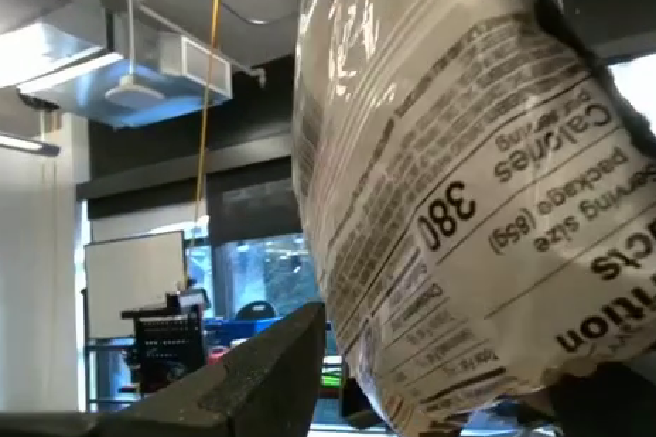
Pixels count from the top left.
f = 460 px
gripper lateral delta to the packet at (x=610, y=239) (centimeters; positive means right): +2.3
